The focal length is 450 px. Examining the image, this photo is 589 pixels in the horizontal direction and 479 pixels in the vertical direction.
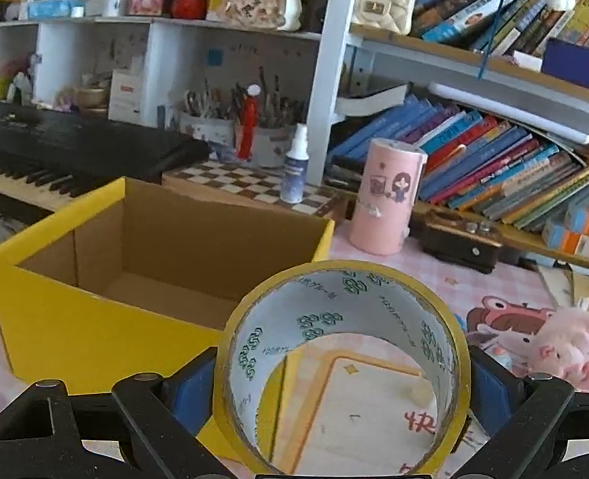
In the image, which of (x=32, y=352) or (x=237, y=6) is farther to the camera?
(x=237, y=6)

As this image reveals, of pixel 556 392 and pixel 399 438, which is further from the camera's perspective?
pixel 399 438

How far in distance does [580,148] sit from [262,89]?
65.9 cm

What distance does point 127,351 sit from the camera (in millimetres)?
267

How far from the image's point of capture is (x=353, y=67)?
3.013 ft

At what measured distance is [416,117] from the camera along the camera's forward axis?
0.749 m

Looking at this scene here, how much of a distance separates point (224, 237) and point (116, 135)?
51.4cm

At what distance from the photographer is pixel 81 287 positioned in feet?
1.343

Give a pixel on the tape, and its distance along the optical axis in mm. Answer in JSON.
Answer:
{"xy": [344, 363], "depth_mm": 412}

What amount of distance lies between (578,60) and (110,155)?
2.697ft

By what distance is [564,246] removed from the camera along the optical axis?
26.71 inches

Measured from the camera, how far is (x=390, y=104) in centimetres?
72.0

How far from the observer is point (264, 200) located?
25.46 inches

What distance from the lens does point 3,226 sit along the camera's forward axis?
3.838 ft

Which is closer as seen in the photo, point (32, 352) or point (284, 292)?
point (284, 292)

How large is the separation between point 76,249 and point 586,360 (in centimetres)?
51.8

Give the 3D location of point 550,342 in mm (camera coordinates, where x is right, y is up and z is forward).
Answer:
(255, -105, 393)

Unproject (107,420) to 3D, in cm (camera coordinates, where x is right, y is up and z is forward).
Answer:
(-4.1, -3.8, 8.6)
